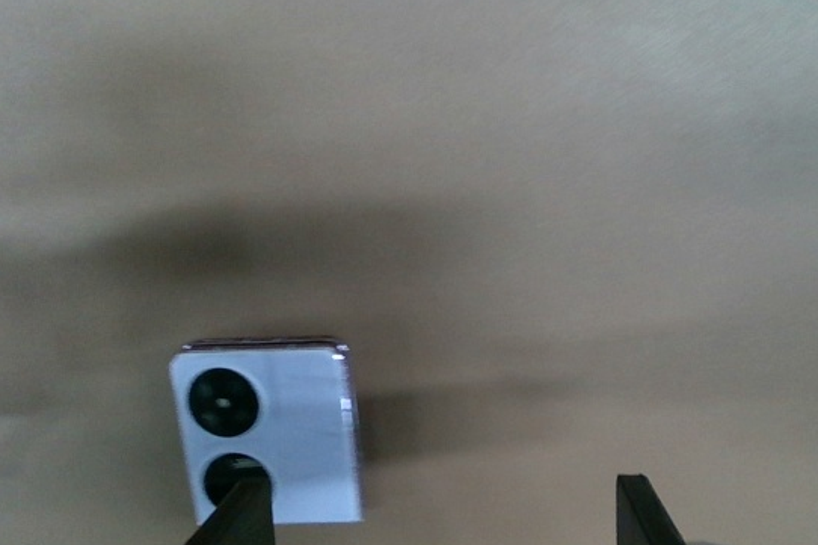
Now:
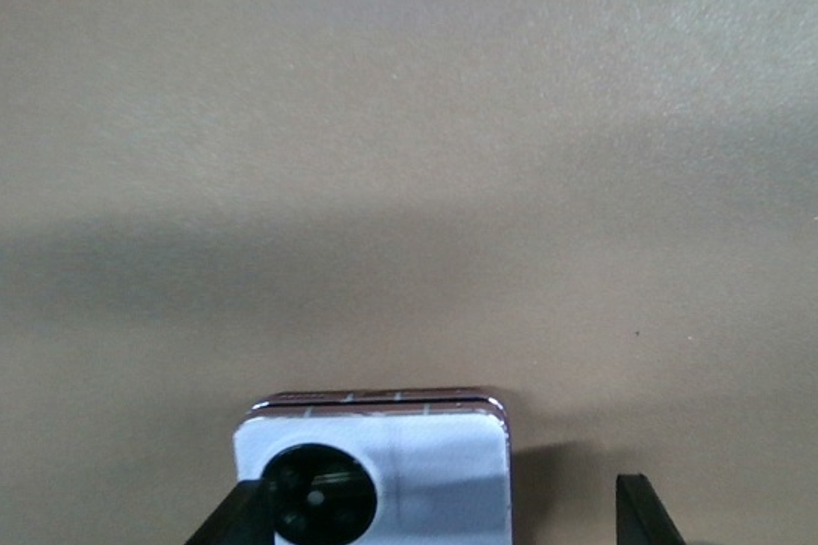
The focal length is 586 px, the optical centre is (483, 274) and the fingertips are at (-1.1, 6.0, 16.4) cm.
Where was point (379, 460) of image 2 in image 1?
[263, 379]
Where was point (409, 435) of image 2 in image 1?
[282, 363]
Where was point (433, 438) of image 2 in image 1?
[297, 365]
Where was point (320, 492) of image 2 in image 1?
[226, 399]
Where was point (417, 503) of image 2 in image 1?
[289, 408]
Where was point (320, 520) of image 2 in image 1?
[226, 417]
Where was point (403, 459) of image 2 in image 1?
[278, 379]
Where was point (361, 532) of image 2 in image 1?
[253, 426]
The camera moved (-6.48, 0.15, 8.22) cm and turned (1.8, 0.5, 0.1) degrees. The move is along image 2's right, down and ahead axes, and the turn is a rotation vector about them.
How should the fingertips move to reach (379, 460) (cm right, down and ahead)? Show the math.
In image 1: (263, 379)
Lens distortion: small
With the camera's turn undone = (263, 379) rotated by (-1.8, -0.5, -0.1) degrees = (256, 399)
Parallax in x = 256 - 379 = -123 px
Pixels from centre = 256 - 483 = -227 px
Depth = (focal length × move right - pixels from centre × move ahead) / parallax = (586 × (-6.48) - (-227) × 8.22) / (-123) = (-3797.28 - (-1865.94)) / (-123) = -1931.34 / (-123) = 15.7 cm
Right of the camera = (x - centre x) × depth / focal length = (379 - 483) × 15.7 / 586 = -2.8 cm
Down from the camera = (y - centre y) × depth / focal length = (460 - 274) × 15.7 / 586 = 5.0 cm
From the fingertips = (right, down, depth) - fingertips = (-2.8, 5.0, 15.7) - (-1.1, 6.0, 16.4) = (-1.7, -1.0, -0.7) cm
Would the fingertips close on that exact spot? maybe
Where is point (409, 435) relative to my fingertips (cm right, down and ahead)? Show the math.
In image 1: (282, 363)
Lens distortion: small
With the camera's turn undone = (282, 363) rotated by (-1.8, -0.5, -0.1) degrees = (275, 383)
Parallax in x = 275 - 409 = -134 px
Pixels from centre = 275 - 483 = -208 px
Depth = (focal length × move right - pixels from centre × move ahead) / parallax = (586 × (-6.48) - (-208) × 8.22) / (-134) = (-3797.28 - (-1709.76)) / (-134) = -2087.52 / (-134) = 15.6 cm
Right of the camera = (x - centre x) × depth / focal length = (409 - 483) × 15.6 / 586 = -2.0 cm
Down from the camera = (y - centre y) × depth / focal length = (435 - 274) × 15.6 / 586 = 4.3 cm
From the fingertips = (right, down, depth) - fingertips = (-2.0, 4.3, 15.6) - (-1.1, 6.0, 16.4) = (-0.9, -1.7, -0.8) cm
Would the fingertips close on that exact spot? maybe
